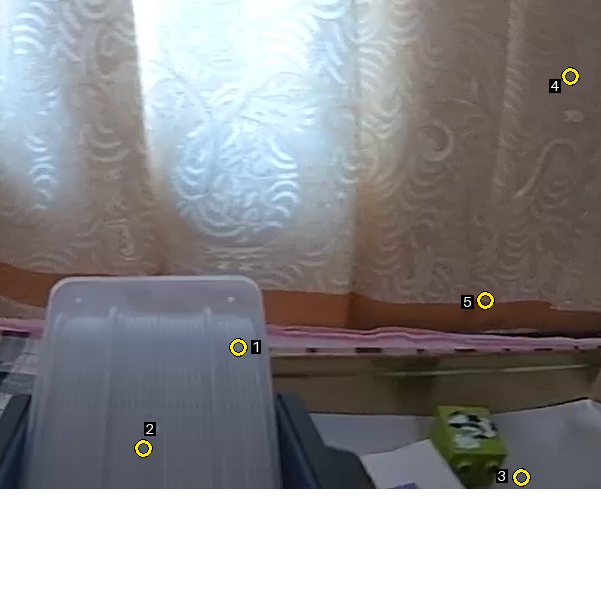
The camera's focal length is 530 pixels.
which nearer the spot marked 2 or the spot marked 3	The spot marked 2
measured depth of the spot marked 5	42.8 cm
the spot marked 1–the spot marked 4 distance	36.7 cm
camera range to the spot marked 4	35.5 cm
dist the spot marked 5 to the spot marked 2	38.5 cm
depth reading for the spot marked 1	11.4 cm
